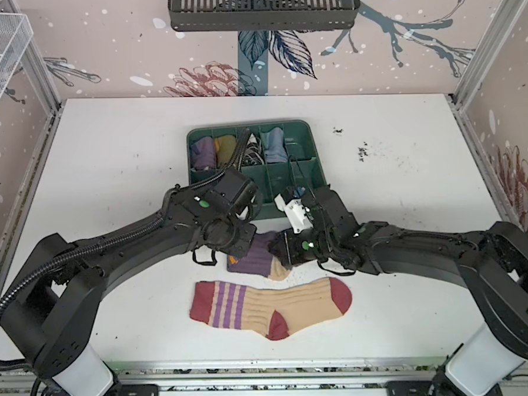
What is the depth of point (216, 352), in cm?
81.9
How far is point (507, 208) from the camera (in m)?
1.054
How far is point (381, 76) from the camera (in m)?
1.223
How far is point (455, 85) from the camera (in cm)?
123.0
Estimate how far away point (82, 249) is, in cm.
48.8
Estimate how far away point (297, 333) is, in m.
0.829
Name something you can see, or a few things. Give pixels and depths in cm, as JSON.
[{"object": "rolled purple sock", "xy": [206, 151], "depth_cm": 102.3}, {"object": "beige maroon striped sock", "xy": [275, 312], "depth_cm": 84.4}, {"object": "rolled blue grey sock", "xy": [276, 152], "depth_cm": 102.1}, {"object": "black hanging wire basket", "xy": [248, 2], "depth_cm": 107.4}]
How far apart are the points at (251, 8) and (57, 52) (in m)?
0.527
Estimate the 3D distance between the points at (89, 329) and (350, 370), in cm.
55.6
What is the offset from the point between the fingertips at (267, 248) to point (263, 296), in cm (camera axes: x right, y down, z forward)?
-1.2, 8.7, -3.6
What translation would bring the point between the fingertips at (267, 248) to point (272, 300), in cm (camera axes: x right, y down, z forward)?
0.7, 9.5, -3.9
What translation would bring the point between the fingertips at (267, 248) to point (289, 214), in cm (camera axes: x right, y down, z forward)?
3.9, -8.2, -5.7
